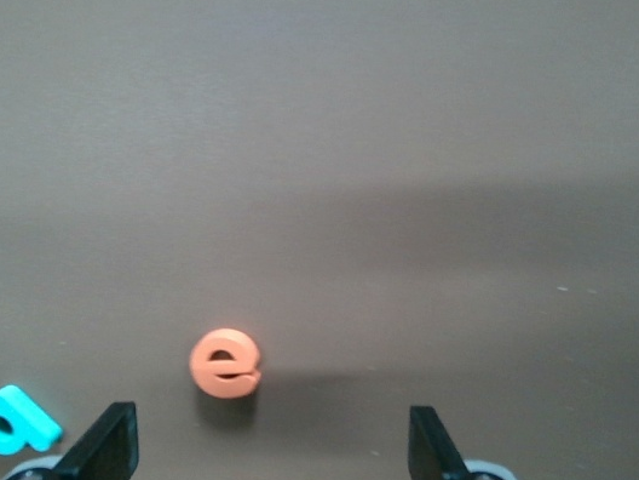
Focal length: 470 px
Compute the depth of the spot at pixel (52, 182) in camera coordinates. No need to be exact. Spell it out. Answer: one hundred eighty-one millimetres
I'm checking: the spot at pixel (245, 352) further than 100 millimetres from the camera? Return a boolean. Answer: true
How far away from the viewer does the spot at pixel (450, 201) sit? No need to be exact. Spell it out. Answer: one hundred sixty-nine millimetres
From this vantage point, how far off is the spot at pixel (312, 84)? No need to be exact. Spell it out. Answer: one hundred sixty-seven millimetres
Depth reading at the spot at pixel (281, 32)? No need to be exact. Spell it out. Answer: one hundred sixty-five millimetres
